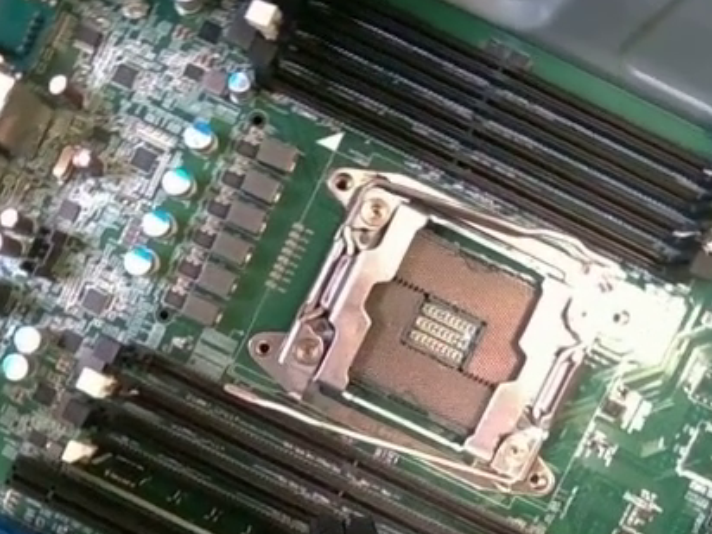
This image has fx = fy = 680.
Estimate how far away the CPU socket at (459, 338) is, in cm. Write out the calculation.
Physical span ≈ 8.3 cm
Endpoints: (313, 286), (573, 380)
Apparent span = sqrt((573 - 313)^2 + (380 - 286)^2) = 276 px
Depth = focal length * physical span / apparent span = 680 * 8.3 / 276 = 20.4 cm
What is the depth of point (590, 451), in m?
0.208
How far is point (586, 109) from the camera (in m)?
0.202
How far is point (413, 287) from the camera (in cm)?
20.6
